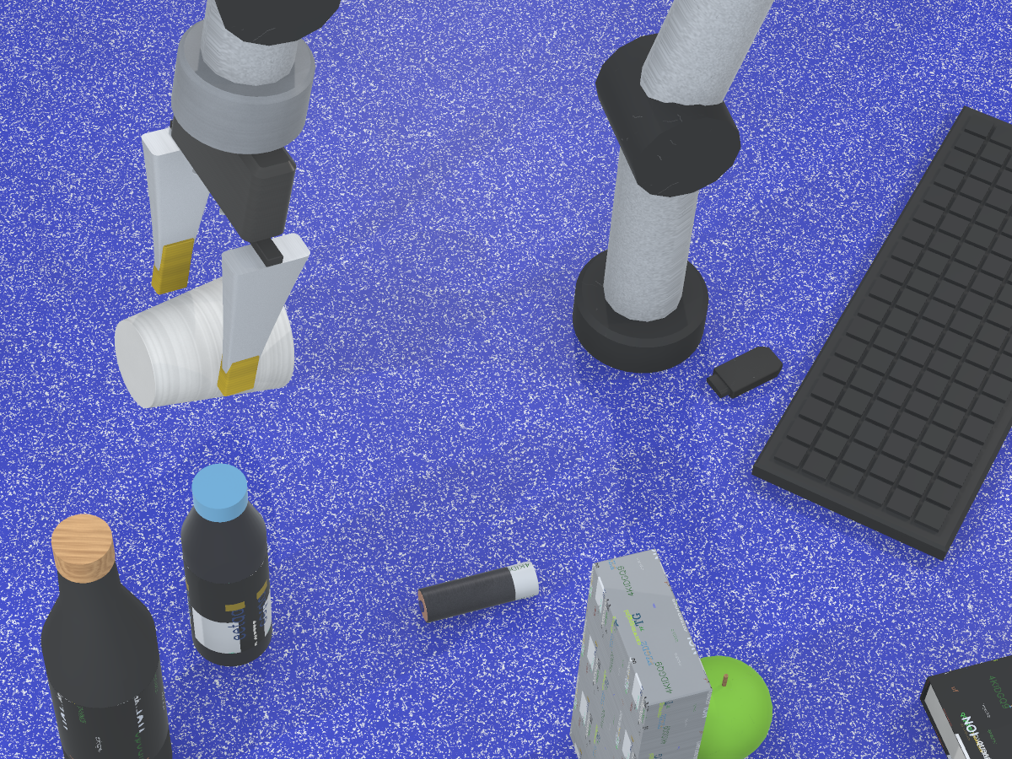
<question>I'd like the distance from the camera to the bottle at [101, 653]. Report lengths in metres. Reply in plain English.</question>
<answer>The range from the camera to the bottle at [101, 653] is 1.25 m.</answer>
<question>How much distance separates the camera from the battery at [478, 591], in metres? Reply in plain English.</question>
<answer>The camera's distance to the battery at [478, 591] comes out to 1.44 m.</answer>
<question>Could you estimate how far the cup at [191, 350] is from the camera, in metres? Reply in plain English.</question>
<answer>The camera's distance to the cup at [191, 350] comes out to 1.44 m.</answer>
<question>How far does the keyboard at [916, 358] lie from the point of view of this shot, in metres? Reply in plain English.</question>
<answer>The image puts the keyboard at [916, 358] at a depth of 1.57 m.</answer>
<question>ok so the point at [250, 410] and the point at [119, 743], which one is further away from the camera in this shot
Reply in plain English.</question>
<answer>Seen from the camera, of the point at [250, 410] and the point at [119, 743] the further one is the point at [250, 410].</answer>
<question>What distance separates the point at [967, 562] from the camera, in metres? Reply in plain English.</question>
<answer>In this image, the depth of the point at [967, 562] is roughly 1.50 m.</answer>
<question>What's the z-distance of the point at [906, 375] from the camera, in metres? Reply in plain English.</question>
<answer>Relative to the camera, the point at [906, 375] sits at a depth of 1.56 m.</answer>
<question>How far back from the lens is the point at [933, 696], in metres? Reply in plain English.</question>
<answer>The camera sees the point at [933, 696] at a depth of 1.42 m.</answer>
